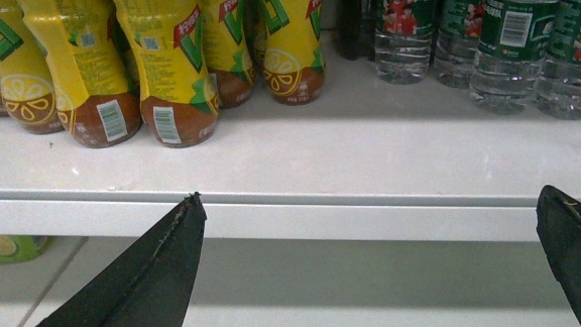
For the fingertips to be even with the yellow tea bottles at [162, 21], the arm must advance 22.5 cm.
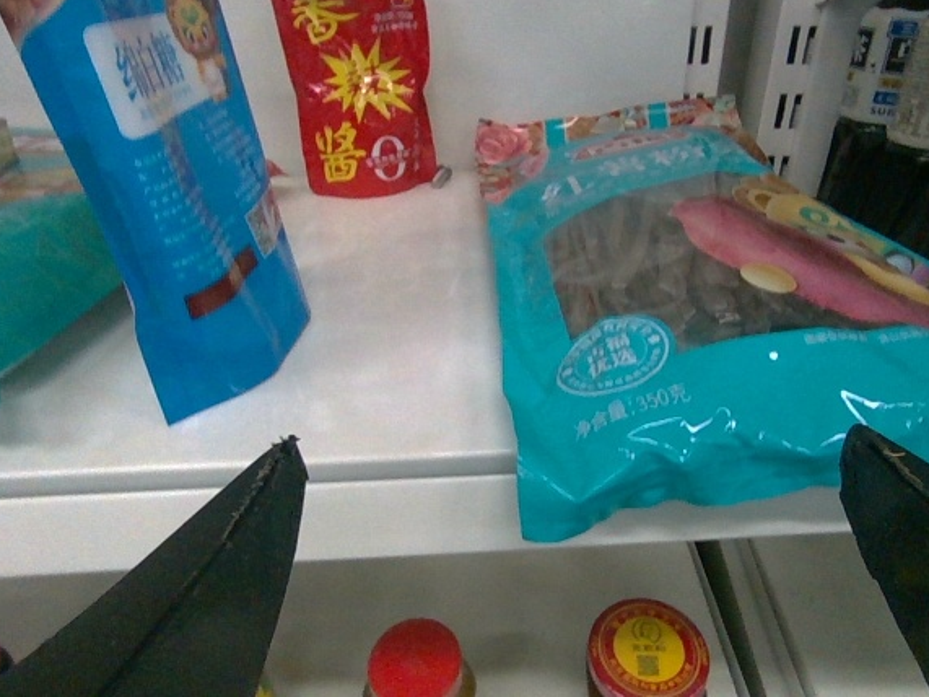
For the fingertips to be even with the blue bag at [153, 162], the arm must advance 13.8 cm.
